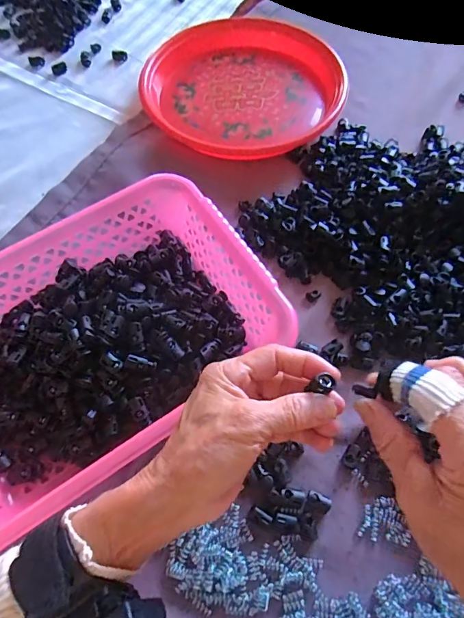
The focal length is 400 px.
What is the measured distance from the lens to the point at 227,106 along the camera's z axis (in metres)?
0.522

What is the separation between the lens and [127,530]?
21.9 centimetres

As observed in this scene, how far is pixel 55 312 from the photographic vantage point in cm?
35.9

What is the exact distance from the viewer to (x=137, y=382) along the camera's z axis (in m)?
0.347

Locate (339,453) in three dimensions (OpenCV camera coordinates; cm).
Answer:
(9.6, 12.9, 35.8)

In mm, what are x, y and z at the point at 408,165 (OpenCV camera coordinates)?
(198, -161, 451)

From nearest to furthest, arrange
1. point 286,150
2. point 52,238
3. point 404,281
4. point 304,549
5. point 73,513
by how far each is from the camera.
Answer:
point 73,513, point 304,549, point 52,238, point 404,281, point 286,150

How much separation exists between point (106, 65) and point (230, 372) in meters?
0.539

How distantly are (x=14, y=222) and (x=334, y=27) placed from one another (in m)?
0.538

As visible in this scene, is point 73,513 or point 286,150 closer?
point 73,513

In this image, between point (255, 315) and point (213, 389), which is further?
point (255, 315)

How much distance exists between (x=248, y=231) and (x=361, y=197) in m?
0.124

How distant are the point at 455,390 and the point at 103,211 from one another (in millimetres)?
323

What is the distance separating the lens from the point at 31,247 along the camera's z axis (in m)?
0.364

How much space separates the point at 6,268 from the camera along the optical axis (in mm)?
365

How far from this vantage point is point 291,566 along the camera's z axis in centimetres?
32.1

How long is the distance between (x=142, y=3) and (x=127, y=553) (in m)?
0.735

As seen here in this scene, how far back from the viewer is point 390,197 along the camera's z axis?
417 mm

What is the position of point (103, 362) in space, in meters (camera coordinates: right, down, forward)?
(-0.110, 0.046, 0.345)

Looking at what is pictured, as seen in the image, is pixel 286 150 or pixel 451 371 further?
pixel 286 150

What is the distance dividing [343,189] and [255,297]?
0.179 metres

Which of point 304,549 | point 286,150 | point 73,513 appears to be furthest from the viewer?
point 286,150

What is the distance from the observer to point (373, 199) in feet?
1.378
